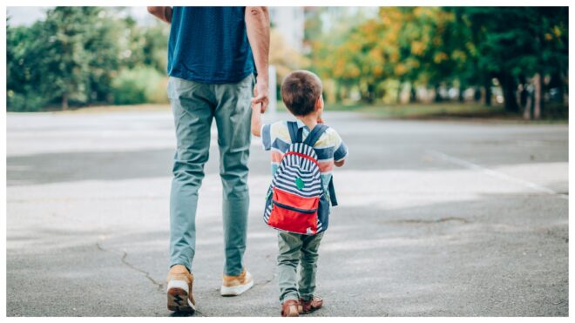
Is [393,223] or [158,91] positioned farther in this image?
[158,91]

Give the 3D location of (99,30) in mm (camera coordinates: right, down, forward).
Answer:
(-2141, -1490, 8430)

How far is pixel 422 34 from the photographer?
28.2 meters

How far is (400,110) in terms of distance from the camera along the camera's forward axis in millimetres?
40625

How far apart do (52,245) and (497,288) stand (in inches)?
114

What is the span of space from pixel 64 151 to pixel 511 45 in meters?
16.6

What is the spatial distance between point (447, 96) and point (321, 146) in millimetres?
65724

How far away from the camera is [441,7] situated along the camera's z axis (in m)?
27.5

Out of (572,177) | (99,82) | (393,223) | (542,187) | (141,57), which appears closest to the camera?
(572,177)

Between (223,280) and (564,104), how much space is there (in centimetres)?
3401

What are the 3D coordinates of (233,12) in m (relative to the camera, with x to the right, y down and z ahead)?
(-0.26, -0.72, 3.60)

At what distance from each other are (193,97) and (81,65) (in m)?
5.18

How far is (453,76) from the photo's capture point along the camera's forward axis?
29.7 meters

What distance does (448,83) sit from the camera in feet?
121

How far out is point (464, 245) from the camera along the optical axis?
4.94m

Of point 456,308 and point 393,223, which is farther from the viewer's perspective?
point 393,223

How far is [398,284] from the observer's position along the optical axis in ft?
12.7

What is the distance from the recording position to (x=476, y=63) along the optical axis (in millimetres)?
27922

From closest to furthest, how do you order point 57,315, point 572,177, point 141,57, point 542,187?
point 57,315
point 572,177
point 542,187
point 141,57

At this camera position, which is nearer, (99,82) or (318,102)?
(318,102)

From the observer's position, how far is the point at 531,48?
974 inches

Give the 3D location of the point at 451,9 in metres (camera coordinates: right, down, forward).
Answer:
(5.95, -5.53, 26.80)

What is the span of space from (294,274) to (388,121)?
23889 mm
